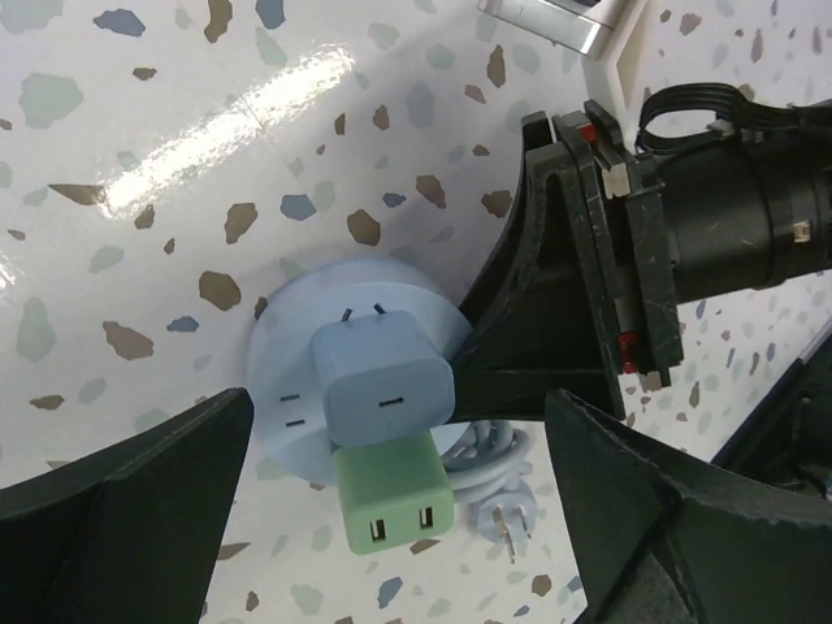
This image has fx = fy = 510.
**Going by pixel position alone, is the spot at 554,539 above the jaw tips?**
No.

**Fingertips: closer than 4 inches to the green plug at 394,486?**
Yes.

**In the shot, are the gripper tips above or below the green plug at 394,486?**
Above.

